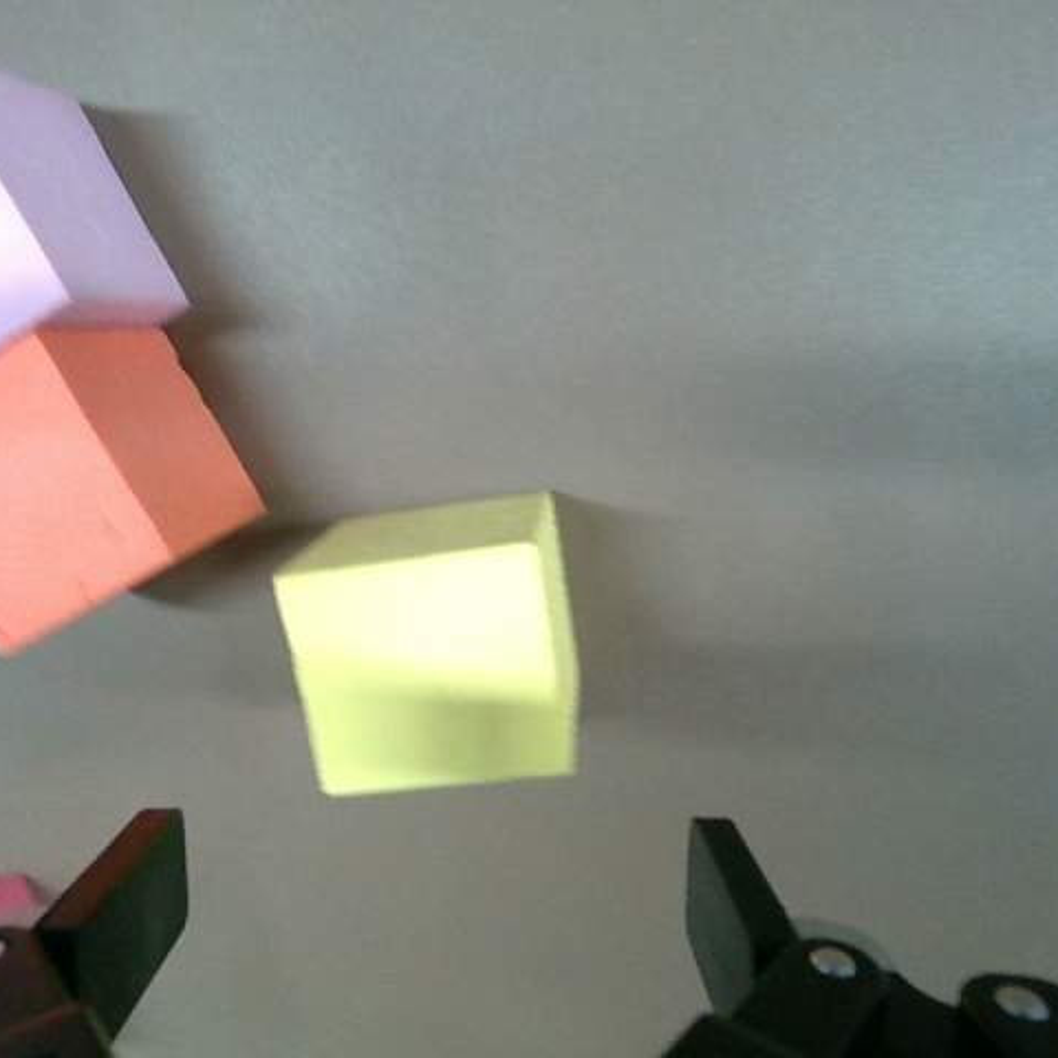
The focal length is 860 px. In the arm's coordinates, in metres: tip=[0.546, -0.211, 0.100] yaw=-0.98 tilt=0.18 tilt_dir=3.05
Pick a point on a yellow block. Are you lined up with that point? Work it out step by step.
Yellow block: pixel (435, 644)
Going straight down, the gripper lands at: (470, 750)
Gap right in the image ≈ -0.008 m
Gap up in the image ≈ 0.027 m
Image right, in the arm's axes = (cos(yaw), sin(yaw)) = (cos(-0.98), sin(-0.98)) = (0.557, -0.830)
Image up, in the arm's axes = (-sin(yaw), cos(yaw)) = (0.830, 0.557)
Move = gap right × image right + gap up × image up = -0.008 × (0.557, -0.830) + 0.027 × (0.830, 0.557) = (0.018, 0.022) m
New position = tip + move = (0.546, -0.211) + (0.018, 0.022) = (0.564, -0.189) m
Distance to move = √(0.018² + 0.022²) = 0.028 m
Lined up (within 0.02 m)? 0.028 ≥ 0.02, so no
